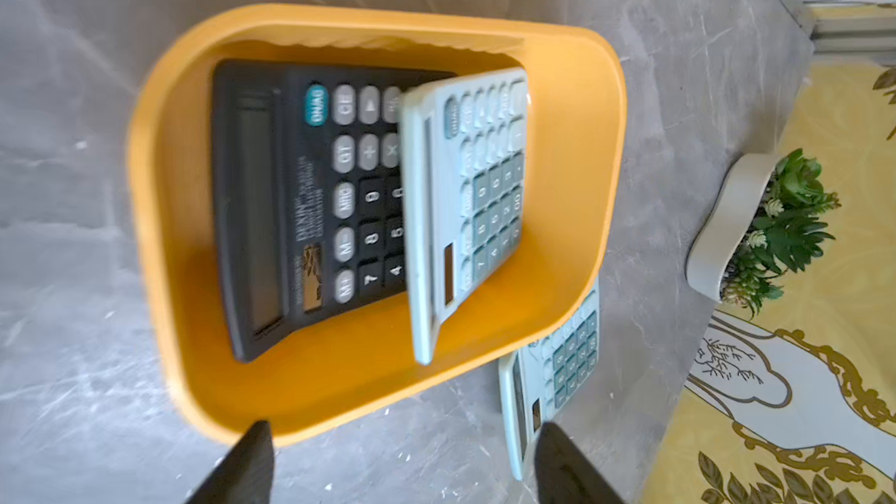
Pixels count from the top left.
Length of the straight line joining the black calculator at pixel (305, 122) and the orange storage box at pixel (343, 366) (cm)? Roughly is fine.
11 centimeters.
Is the width of the orange storage box above 10 centimeters? Write 1 for yes and 0 for no.
1
